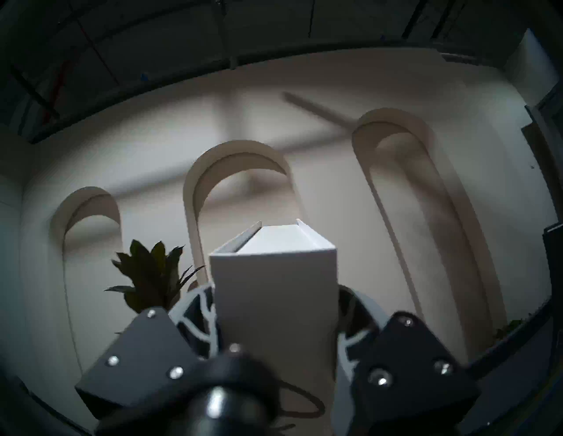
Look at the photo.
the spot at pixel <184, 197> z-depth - 1.50 metres
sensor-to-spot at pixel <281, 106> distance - 1.68 metres
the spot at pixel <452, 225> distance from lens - 1.60 metres
